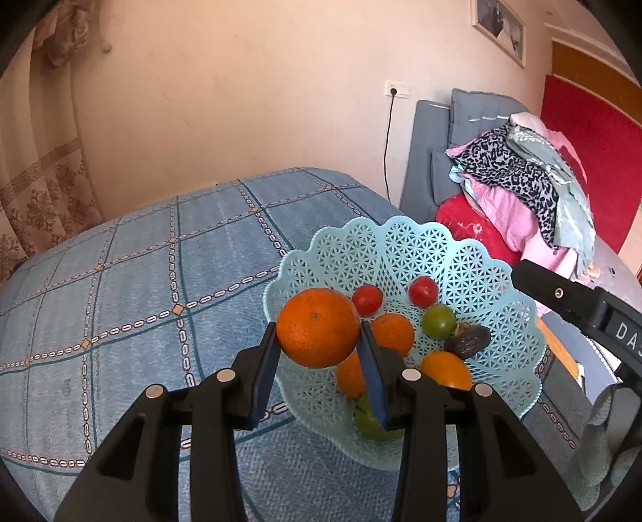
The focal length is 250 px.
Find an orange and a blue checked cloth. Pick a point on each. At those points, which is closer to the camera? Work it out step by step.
Orange: pixel (317, 325), depth ≈ 10.2 cm
Blue checked cloth: pixel (152, 296), depth ≈ 22.1 cm
Depths: 10.2 < 22.1
Closer to the camera: orange
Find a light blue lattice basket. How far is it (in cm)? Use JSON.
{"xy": [389, 254], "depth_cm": 23.8}
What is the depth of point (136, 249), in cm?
28.0
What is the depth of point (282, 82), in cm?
83.3
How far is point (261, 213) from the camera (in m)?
0.34
